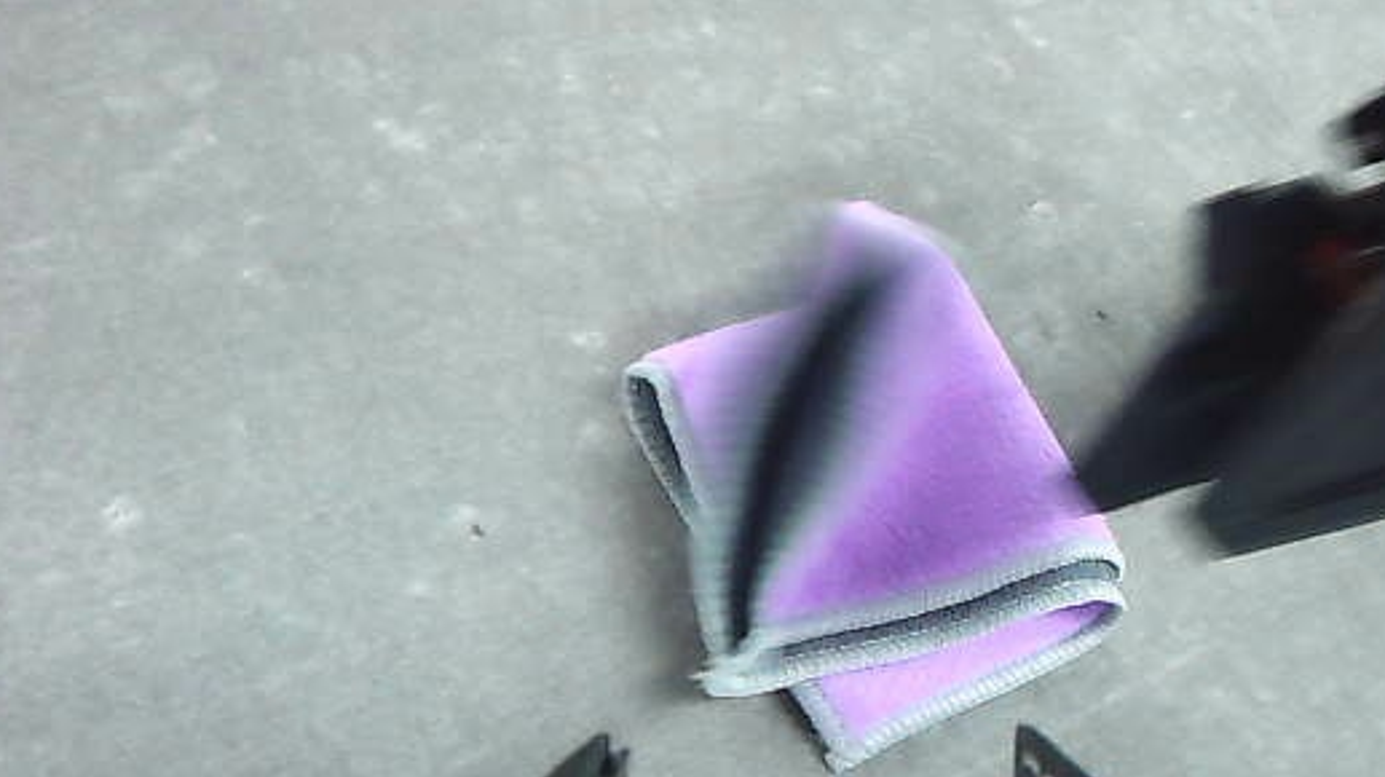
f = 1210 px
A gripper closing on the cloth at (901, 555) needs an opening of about 110 millimeters.
